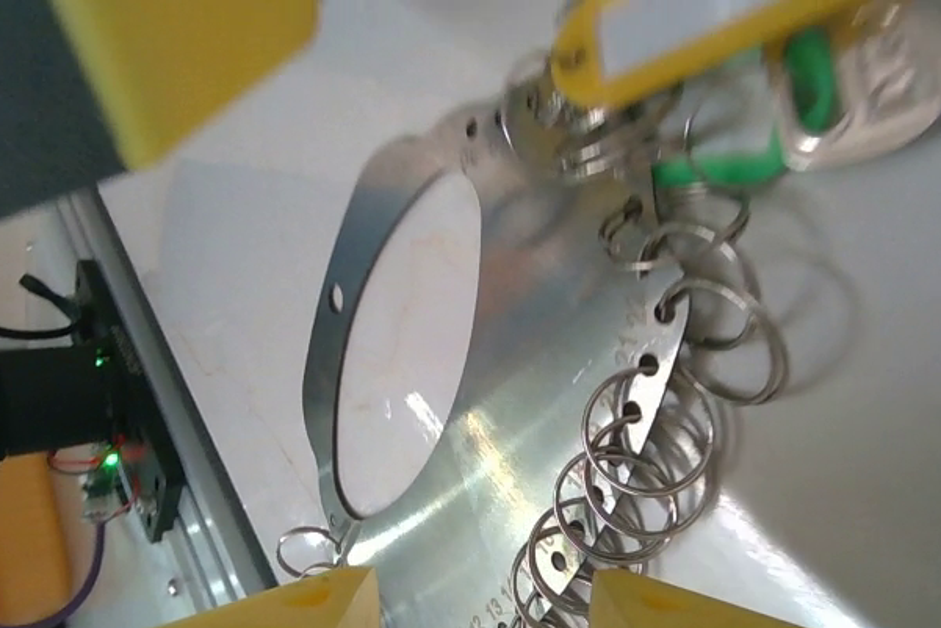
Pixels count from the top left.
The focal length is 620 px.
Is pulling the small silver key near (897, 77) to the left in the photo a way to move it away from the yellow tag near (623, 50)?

No.

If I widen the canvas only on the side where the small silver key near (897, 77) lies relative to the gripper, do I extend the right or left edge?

Right.

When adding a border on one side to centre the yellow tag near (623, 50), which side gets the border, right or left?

Right.

